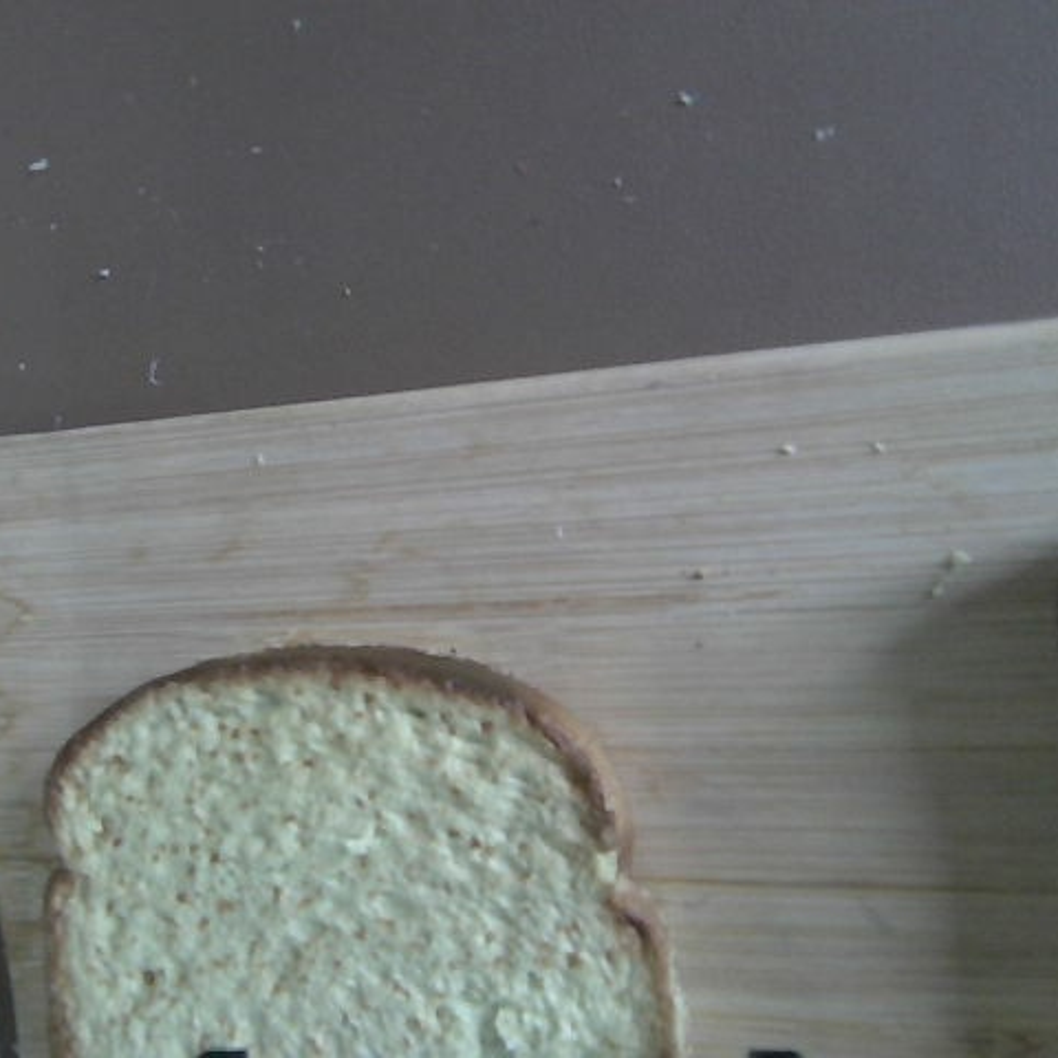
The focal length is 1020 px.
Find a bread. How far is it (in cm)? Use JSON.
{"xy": [338, 849], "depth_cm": 16.8}
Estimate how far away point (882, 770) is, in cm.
16.2
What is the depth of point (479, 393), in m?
0.18
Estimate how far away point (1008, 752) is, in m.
0.16
